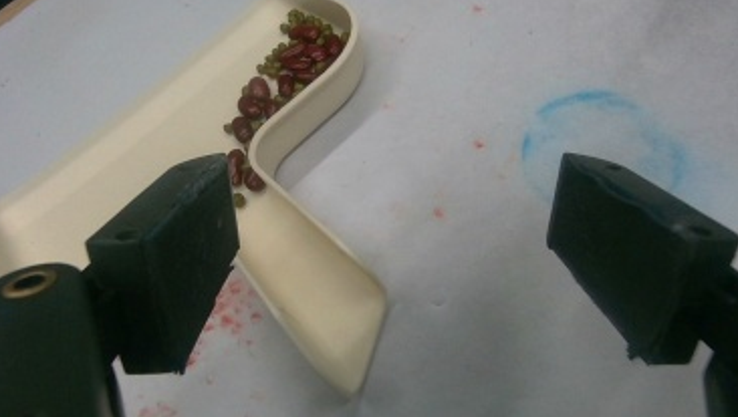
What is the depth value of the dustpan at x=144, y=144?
Approximately 20.2cm.
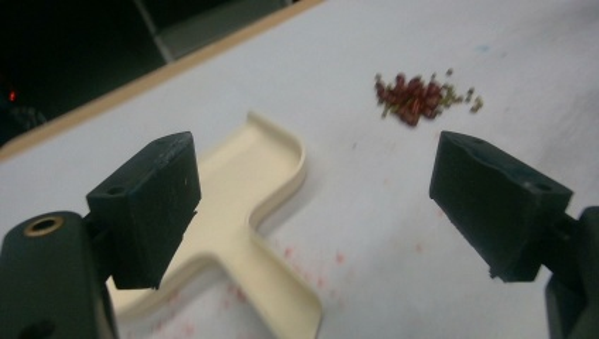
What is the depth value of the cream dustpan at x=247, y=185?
Approximately 23.9cm.
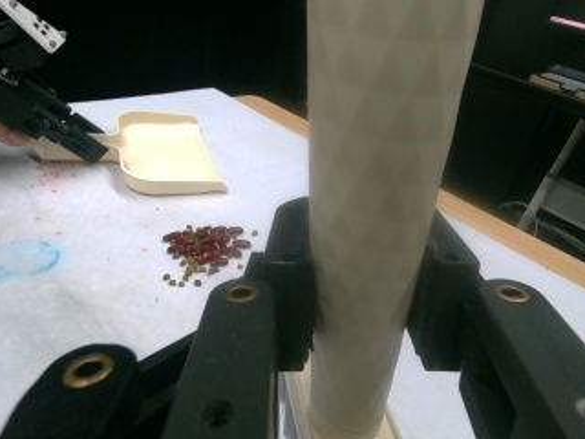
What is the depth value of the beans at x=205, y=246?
Approximately 36.0cm.
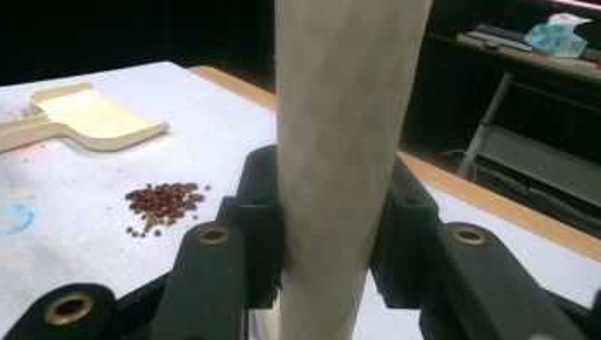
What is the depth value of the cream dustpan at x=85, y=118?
Approximately 48.5cm.
